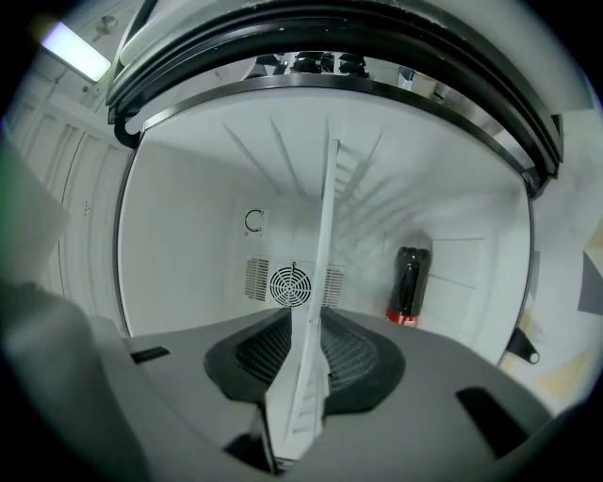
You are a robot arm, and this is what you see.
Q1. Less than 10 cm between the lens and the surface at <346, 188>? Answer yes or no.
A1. No.

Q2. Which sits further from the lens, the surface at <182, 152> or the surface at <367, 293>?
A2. The surface at <367, 293>.

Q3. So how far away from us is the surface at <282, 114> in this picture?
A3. 7.8 cm.

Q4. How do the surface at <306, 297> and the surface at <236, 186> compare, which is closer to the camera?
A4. The surface at <236, 186>.

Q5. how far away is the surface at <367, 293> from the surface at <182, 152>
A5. 35.8 cm.

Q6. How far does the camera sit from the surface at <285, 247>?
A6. 27.0 cm.

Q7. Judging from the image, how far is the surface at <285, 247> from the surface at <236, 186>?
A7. 14.1 cm.

